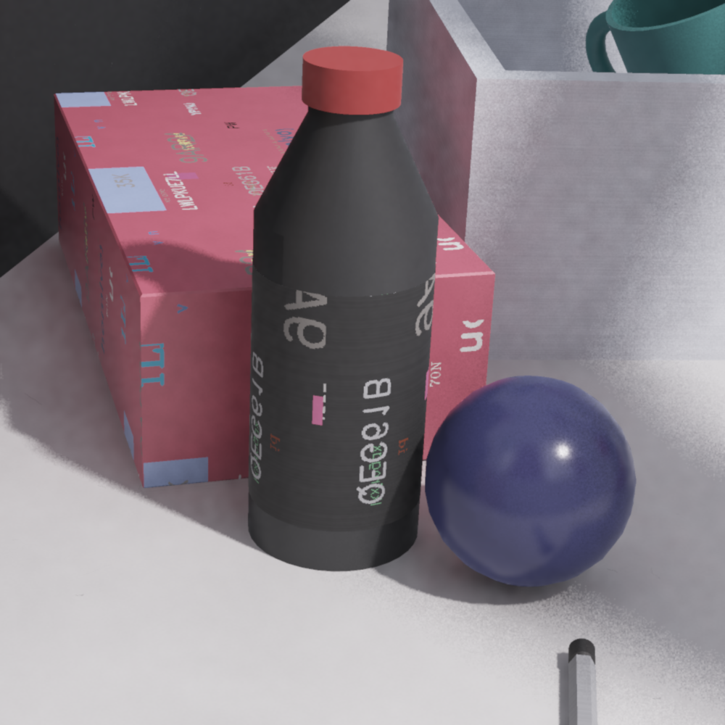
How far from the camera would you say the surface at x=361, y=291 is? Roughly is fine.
49 cm or so.
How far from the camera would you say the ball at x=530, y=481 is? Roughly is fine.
49 cm or so.
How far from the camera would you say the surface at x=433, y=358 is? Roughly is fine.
58 cm or so.
